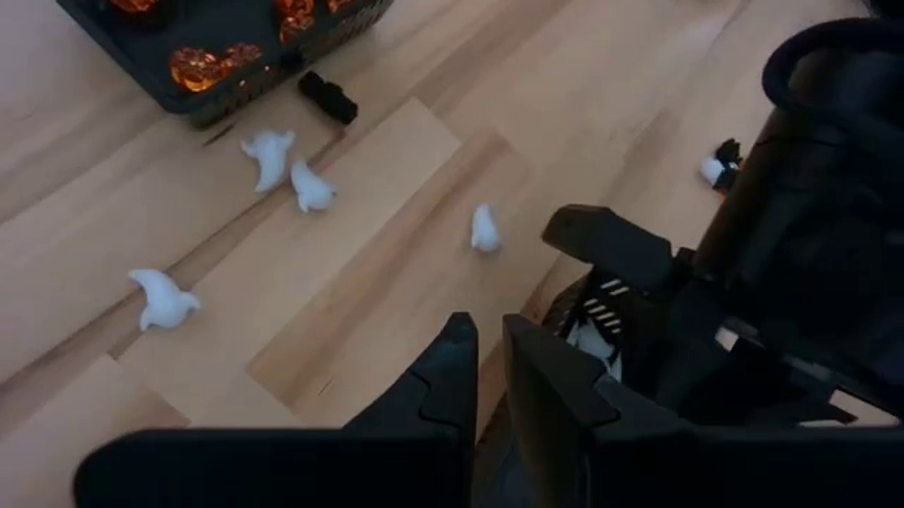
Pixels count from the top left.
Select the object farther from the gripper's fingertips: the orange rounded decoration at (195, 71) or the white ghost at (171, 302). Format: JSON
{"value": "orange rounded decoration"}
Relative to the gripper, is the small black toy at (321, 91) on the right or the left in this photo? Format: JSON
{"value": "left"}
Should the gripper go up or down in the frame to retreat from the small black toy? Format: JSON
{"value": "down"}
